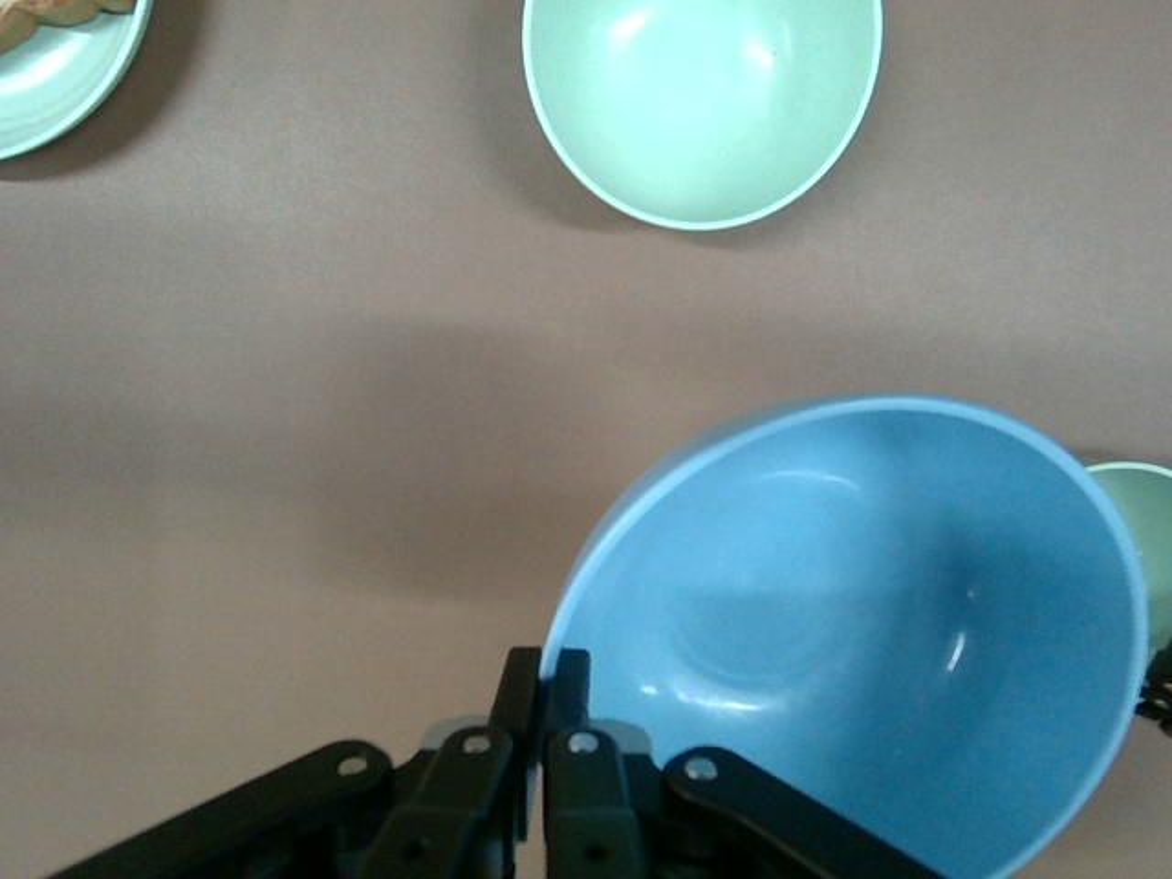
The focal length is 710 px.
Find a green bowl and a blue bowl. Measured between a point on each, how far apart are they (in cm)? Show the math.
Green bowl: at (698, 114), depth ≈ 31.2 cm
Blue bowl: at (876, 596), depth ≈ 19.2 cm
Offset in the image plane ≈ 19.0 cm
Depth offset = 31.2 - 19.2 = 12.0 cm
Total distance = sqrt(offset in the image plane^2 + depth offset^2) = sqrt(19.0^2 + 12.0^2) = 22.5 cm
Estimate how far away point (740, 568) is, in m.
0.190
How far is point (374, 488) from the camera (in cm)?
35.9
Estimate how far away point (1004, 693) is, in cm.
17.4
